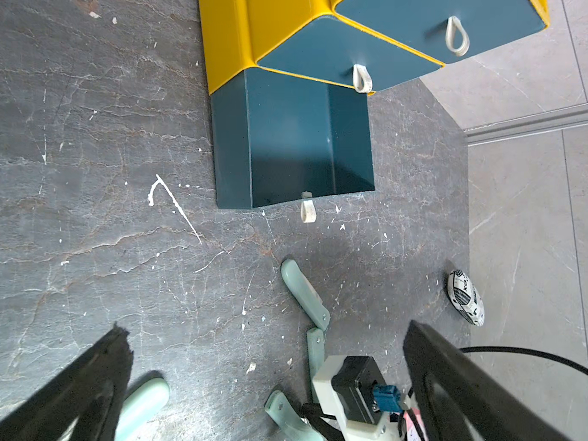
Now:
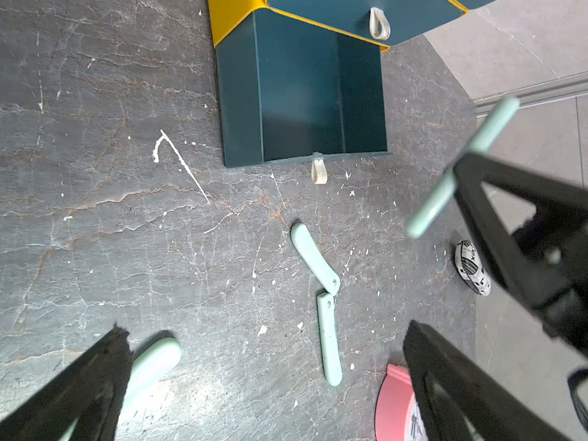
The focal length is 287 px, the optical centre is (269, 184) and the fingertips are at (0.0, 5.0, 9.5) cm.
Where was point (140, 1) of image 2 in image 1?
[141, 56]
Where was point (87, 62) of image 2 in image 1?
[89, 115]
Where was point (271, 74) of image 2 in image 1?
[262, 117]
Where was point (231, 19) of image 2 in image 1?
[225, 73]
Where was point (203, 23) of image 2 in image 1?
[199, 72]
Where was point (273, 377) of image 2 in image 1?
[261, 415]
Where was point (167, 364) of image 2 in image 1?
[155, 405]
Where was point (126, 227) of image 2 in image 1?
[120, 270]
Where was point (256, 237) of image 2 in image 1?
[246, 274]
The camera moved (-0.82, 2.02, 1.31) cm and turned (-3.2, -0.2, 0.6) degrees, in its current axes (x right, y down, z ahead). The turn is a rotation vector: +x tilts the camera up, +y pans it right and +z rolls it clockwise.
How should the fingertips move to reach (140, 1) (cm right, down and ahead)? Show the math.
Same point in image 1: (141, 56)
Lens distortion: small, but non-square pixels can throw off triangulation
Depth by eye ~ 22.4 cm
Right of the camera ~ -10.1 cm
Down from the camera ~ -13.3 cm
Offset = (right, down, depth) - fingertips = (-10.1, -13.3, 22.4) - (0.0, 5.0, 9.5) = (-10.1, -18.3, 12.9) cm
Would closing now pinch that exact spot? no
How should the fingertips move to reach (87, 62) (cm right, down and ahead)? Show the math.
Same point in image 1: (89, 115)
Lens distortion: small, but non-square pixels can throw off triangulation
Depth by eye ~ 19.9 cm
Right of the camera ~ -12.7 cm
Down from the camera ~ -7.9 cm
Offset = (right, down, depth) - fingertips = (-12.7, -7.9, 19.9) - (0.0, 5.0, 9.5) = (-12.7, -12.9, 10.4) cm
Would closing now pinch that exact spot? no
